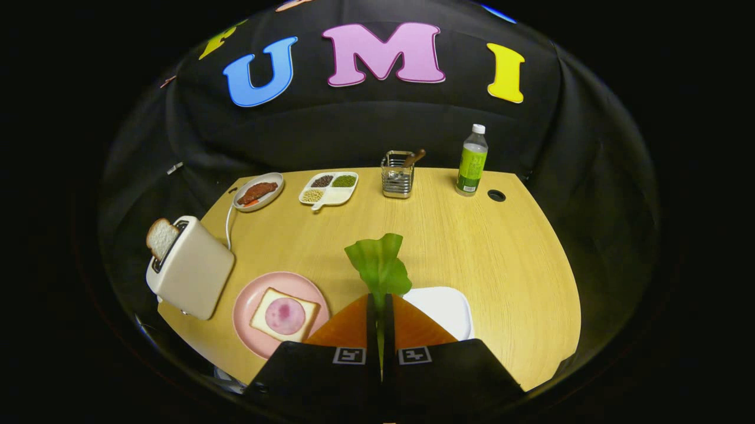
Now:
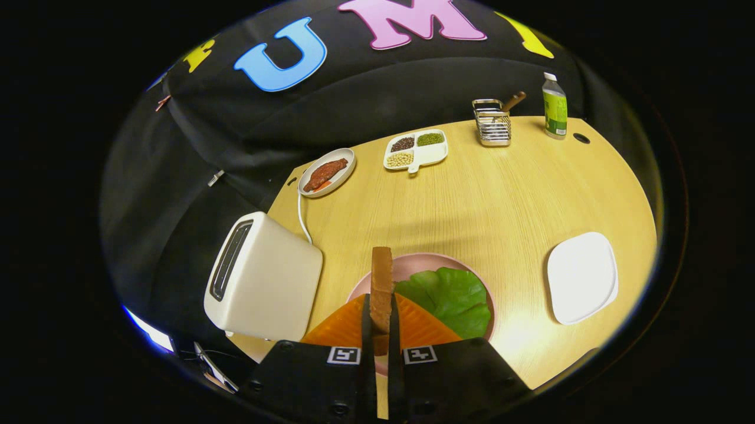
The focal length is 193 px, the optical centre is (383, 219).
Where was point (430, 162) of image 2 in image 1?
[332, 203]
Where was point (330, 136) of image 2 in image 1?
[273, 158]
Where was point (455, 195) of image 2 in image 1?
[337, 235]
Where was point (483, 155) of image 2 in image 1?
[379, 204]
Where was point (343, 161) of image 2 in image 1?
[273, 185]
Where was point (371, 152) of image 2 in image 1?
[297, 182]
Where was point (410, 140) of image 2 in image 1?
[329, 179]
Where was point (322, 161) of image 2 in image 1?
[259, 180]
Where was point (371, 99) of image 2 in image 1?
[313, 133]
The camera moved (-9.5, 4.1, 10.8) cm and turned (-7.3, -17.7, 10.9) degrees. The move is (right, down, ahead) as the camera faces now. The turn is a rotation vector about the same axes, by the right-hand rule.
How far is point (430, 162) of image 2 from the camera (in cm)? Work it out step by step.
Match in image 1: (332, 203)
Lens distortion: too large to triangulate
Estimated depth ≈ 39.5 cm
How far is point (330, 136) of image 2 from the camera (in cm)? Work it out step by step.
Match in image 1: (273, 158)
Lens distortion: too large to triangulate
Estimated depth ≈ 63.4 cm
